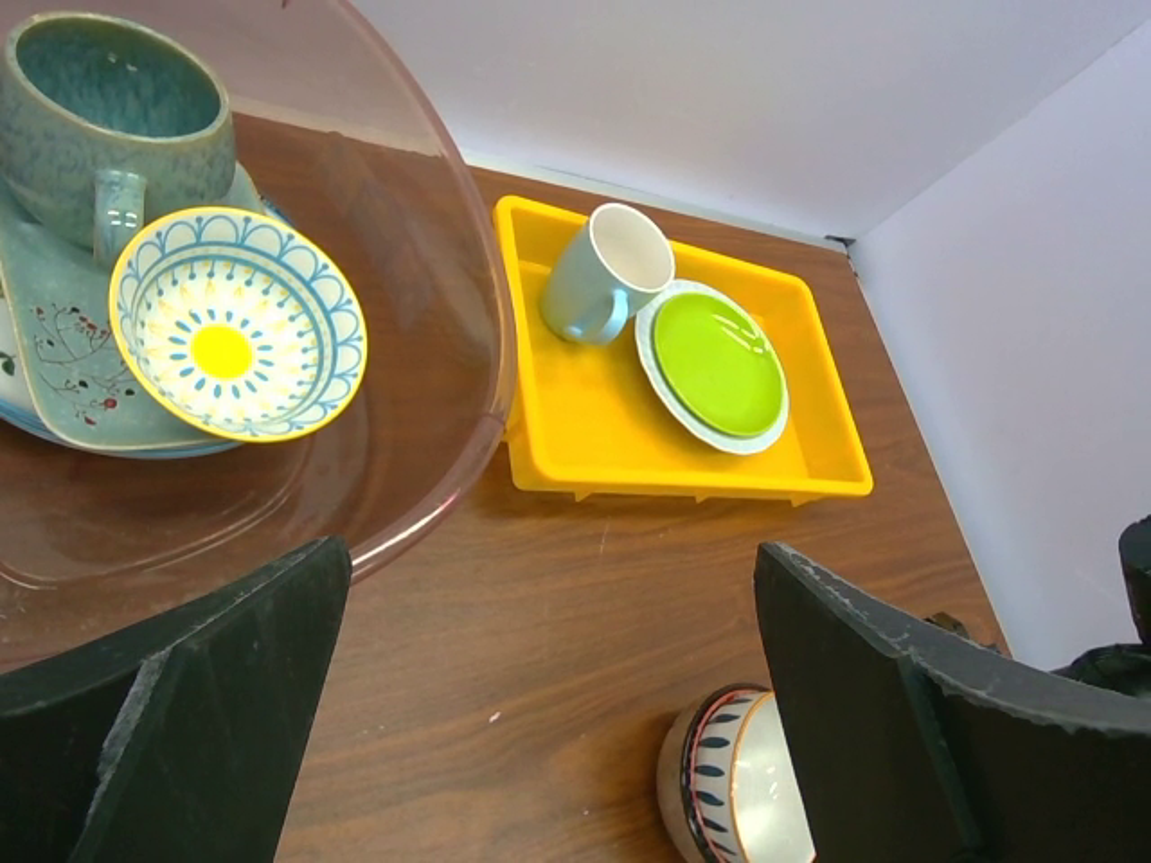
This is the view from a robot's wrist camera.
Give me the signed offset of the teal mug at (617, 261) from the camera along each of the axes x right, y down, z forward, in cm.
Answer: [2.5, -14.1, 56.4]
